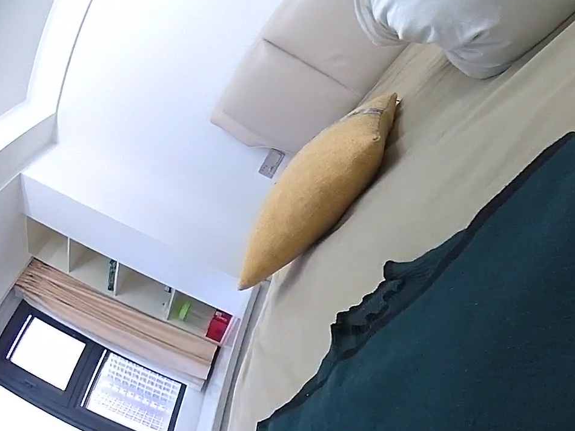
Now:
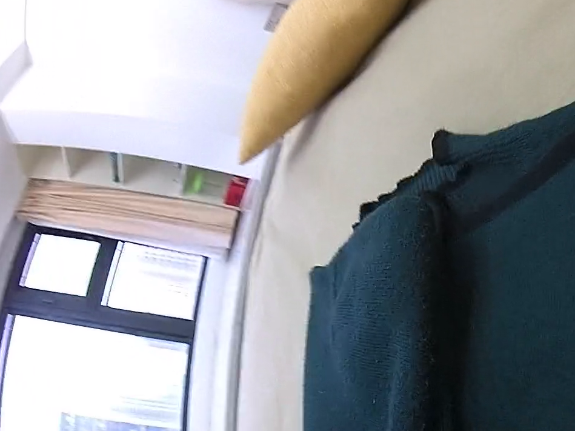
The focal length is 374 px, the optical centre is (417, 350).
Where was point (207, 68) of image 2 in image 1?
[206, 199]
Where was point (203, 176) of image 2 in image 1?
[189, 305]
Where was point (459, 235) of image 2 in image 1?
[389, 318]
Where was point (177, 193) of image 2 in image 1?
[164, 317]
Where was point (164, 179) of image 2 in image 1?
[154, 300]
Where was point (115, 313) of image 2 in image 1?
[91, 416]
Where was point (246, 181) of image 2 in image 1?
[228, 317]
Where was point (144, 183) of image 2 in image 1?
[135, 299]
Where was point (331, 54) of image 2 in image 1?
[319, 208]
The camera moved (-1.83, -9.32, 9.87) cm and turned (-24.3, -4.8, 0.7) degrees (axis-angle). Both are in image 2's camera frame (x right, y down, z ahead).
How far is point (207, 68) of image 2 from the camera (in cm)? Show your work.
Same point in image 1: (206, 199)
Lens distortion: too large to triangulate
Depth ≈ 140.3 cm
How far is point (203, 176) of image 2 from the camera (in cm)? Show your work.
Same point in image 1: (189, 305)
Lens distortion: too large to triangulate
Depth ≈ 211.4 cm
